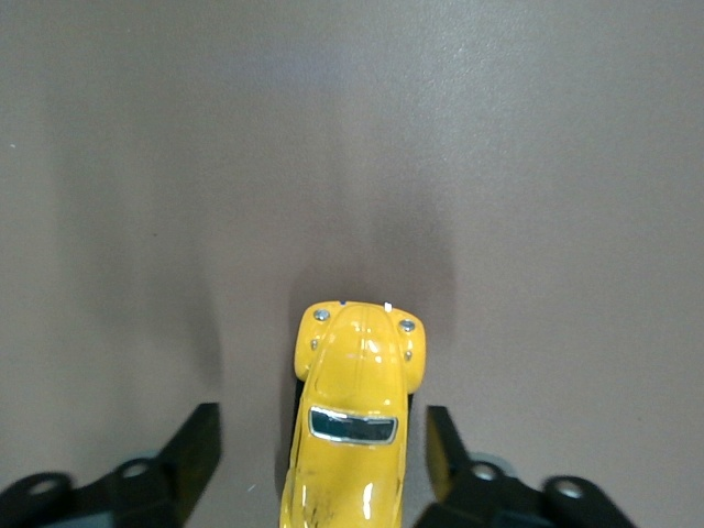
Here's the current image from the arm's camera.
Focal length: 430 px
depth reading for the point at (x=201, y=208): 166 millimeters
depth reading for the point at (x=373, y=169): 165 millimeters
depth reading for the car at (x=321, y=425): 133 millimeters
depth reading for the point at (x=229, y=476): 177 millimeters
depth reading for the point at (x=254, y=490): 178 millimeters
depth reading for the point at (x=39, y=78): 162 millimeters
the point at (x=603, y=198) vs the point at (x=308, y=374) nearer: The point at (x=308, y=374)
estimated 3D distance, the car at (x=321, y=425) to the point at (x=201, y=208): 94 millimeters
